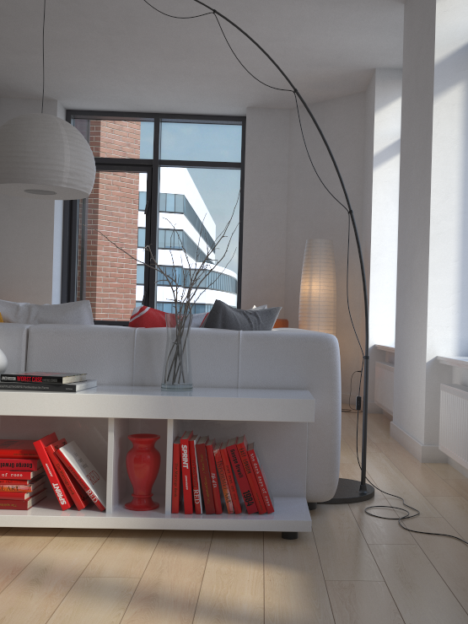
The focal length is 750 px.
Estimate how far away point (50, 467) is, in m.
2.651
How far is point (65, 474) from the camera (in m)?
2.640
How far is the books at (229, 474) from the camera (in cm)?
272.9
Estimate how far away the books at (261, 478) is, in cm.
274.6
